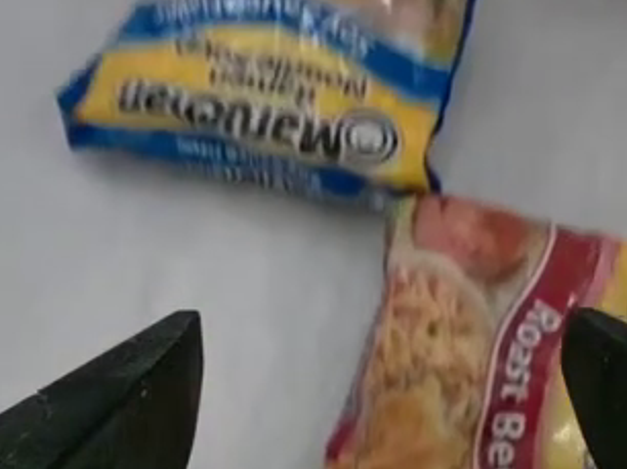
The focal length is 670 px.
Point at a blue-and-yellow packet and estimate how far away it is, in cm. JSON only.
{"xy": [277, 62], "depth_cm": 22.7}
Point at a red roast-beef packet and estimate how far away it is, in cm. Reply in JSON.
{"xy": [521, 398], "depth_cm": 17.7}
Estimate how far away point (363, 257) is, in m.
0.231
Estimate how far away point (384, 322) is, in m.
0.189
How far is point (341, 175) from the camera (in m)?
0.218
